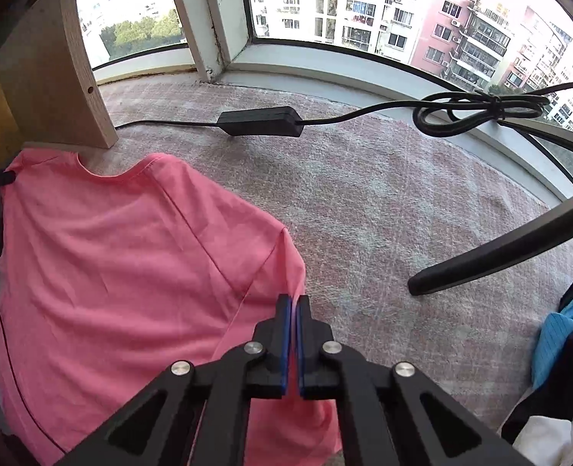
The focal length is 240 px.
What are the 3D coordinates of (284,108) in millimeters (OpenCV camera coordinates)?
(-2, -75, 128)

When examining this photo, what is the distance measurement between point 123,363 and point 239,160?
166 mm

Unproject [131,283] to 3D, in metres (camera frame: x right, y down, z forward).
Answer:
(-0.104, 0.033, 0.131)

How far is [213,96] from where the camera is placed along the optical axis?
0.640 feet

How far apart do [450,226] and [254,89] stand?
205 mm

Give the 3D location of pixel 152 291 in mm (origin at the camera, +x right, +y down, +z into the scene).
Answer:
(-85, 36, 129)

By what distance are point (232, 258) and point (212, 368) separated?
0.071 m

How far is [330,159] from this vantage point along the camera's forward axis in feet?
0.528

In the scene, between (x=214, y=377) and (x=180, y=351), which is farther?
(x=180, y=351)

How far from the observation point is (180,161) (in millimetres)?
156

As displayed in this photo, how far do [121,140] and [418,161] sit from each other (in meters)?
0.279

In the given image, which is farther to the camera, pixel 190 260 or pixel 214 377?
pixel 190 260

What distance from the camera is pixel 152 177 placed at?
152mm

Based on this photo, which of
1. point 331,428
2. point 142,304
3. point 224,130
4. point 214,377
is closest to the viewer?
point 214,377

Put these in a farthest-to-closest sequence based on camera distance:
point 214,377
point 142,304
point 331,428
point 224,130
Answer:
point 224,130 → point 142,304 → point 331,428 → point 214,377

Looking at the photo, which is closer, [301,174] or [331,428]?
[331,428]

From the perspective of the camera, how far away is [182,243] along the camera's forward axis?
139 mm

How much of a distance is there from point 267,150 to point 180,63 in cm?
18.7

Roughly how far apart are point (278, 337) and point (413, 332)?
3.48 inches

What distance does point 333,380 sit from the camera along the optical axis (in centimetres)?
6.6

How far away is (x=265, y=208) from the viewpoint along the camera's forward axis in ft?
0.493

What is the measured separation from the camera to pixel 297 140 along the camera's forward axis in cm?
16.8

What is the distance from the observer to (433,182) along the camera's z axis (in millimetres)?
152
